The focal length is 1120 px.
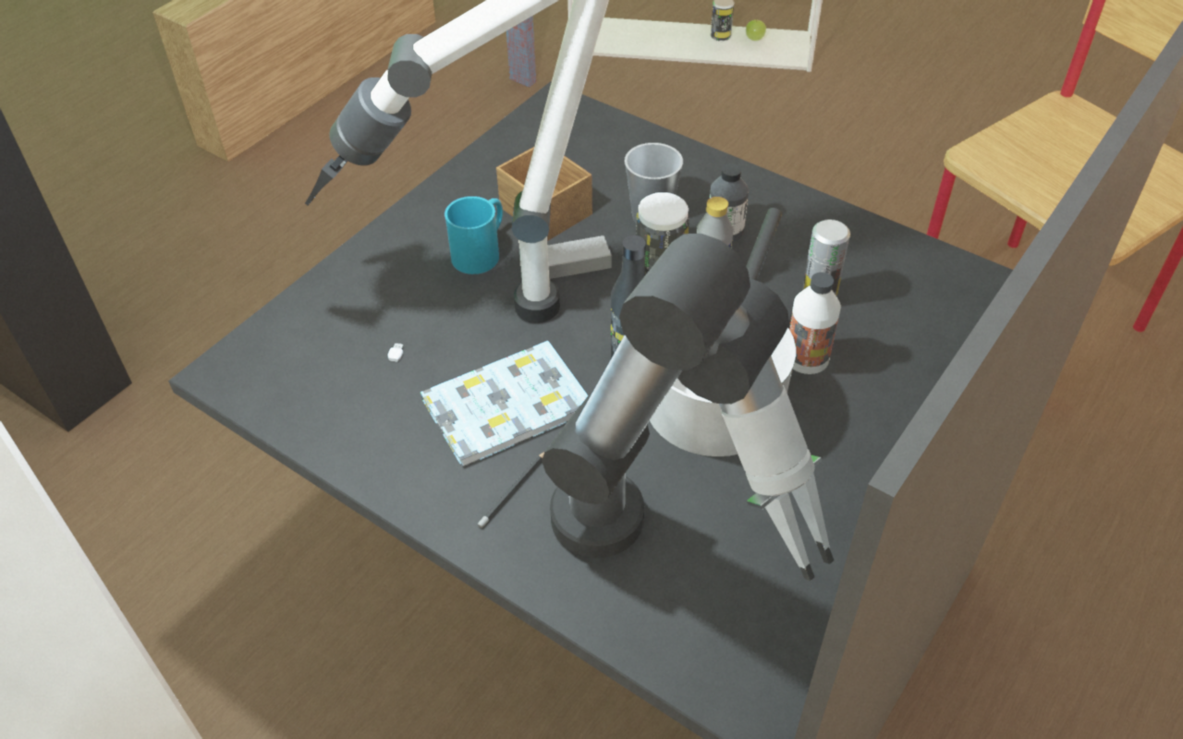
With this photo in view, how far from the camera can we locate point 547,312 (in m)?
1.673

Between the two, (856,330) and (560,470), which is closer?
(560,470)

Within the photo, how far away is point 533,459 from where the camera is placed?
4.976 ft

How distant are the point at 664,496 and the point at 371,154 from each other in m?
0.581

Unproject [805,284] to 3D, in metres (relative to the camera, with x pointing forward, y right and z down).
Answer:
(1.690, 0.321, -0.128)

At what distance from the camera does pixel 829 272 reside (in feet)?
5.393

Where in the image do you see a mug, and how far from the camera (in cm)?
(477, 241), 171.3 cm

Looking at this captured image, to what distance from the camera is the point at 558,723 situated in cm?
206.6

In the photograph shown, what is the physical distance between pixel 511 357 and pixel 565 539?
0.324 metres

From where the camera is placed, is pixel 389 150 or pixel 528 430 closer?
pixel 528 430

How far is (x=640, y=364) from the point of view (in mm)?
1129

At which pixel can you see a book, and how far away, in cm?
(504, 403), 156.2 cm

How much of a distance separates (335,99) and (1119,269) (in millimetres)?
2252

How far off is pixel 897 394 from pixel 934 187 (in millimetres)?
1666

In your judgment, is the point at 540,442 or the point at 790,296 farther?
the point at 790,296

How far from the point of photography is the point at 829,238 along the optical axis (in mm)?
1606

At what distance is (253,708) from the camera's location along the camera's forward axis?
6.868 ft

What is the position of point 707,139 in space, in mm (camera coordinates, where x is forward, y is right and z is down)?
(3236, 334, -661)

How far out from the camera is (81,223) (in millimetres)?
3024
